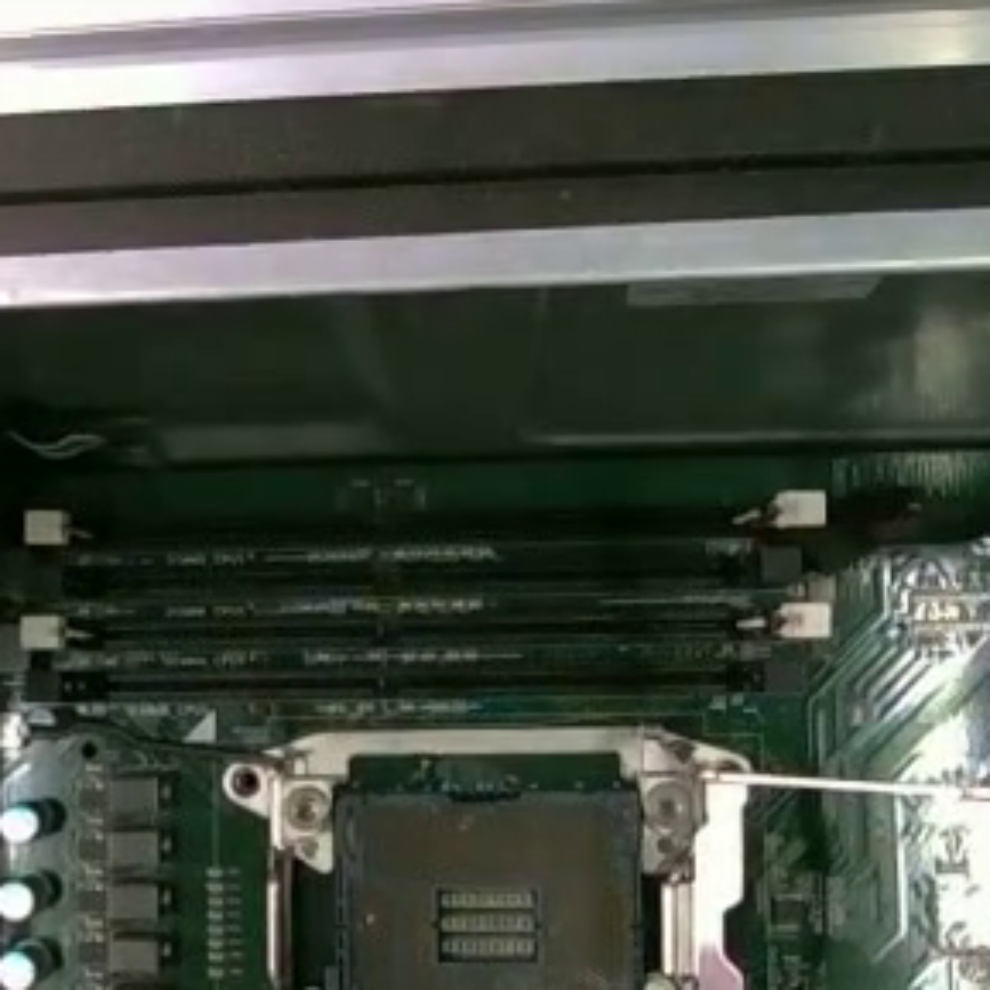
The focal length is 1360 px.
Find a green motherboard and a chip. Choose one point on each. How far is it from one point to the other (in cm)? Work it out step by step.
Green motherboard: pixel (66, 645), depth ≈ 26.2 cm
Chip: pixel (491, 909), depth ≈ 26.3 cm
Offset in the image plane ≈ 9.7 cm
Depth offset = 26.3 - 26.2 = 0.1 cm
Distance = sqrt(offset in the image plane^2 + depth offset^2) = sqrt(9.7^2 + 0.1^2) = 9.7 cm
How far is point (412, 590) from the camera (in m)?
0.270
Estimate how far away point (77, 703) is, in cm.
27.4
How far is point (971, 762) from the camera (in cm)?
26.0
